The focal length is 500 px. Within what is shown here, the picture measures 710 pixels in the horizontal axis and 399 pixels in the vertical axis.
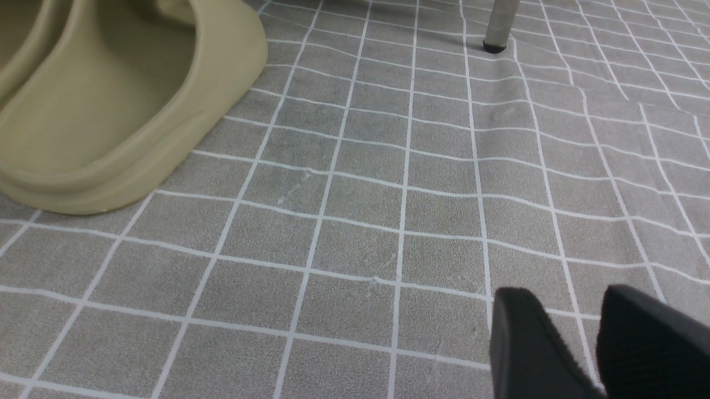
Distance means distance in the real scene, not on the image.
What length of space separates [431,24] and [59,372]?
43.8 cm

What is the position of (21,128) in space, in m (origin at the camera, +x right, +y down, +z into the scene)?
(-0.207, -0.048, 0.303)

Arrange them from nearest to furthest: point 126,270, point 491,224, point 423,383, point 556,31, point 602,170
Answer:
point 423,383
point 126,270
point 491,224
point 602,170
point 556,31

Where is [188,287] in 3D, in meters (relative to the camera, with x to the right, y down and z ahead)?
(-0.091, 0.041, 0.260)

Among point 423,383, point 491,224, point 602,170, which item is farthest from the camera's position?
point 602,170

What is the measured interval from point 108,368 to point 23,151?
0.16 metres

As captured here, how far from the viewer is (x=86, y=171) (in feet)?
0.85

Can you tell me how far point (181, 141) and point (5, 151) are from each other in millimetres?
96

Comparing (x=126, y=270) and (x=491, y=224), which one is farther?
(x=491, y=224)

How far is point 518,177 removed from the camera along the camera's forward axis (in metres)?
0.34

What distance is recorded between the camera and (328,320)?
0.819ft

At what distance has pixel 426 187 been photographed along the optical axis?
328mm

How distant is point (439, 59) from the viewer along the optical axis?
458 millimetres

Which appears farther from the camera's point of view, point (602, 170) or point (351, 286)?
point (602, 170)

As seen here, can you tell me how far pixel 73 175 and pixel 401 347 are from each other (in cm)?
18.7

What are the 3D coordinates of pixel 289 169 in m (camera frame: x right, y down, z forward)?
(-0.050, -0.026, 0.333)

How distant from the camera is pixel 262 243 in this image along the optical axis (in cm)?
28.4

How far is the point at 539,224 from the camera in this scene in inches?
12.18

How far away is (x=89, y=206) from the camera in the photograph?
11.03 inches

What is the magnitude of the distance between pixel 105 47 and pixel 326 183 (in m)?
0.19

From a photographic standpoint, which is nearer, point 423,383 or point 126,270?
point 423,383

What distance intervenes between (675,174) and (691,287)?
0.362 feet

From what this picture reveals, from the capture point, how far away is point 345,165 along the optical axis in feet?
1.11
